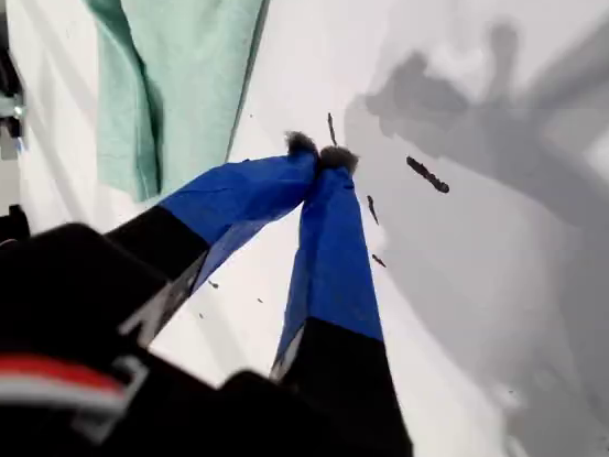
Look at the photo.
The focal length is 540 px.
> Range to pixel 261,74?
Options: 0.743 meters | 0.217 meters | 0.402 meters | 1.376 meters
0.217 meters
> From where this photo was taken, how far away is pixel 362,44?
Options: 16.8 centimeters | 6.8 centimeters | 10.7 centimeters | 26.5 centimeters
16.8 centimeters
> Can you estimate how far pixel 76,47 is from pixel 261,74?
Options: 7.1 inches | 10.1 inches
10.1 inches
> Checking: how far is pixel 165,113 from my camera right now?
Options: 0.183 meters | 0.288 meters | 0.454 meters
0.288 meters
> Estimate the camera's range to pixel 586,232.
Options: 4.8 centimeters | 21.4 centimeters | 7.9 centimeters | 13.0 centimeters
13.0 centimeters
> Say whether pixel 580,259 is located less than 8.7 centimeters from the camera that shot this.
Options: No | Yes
No
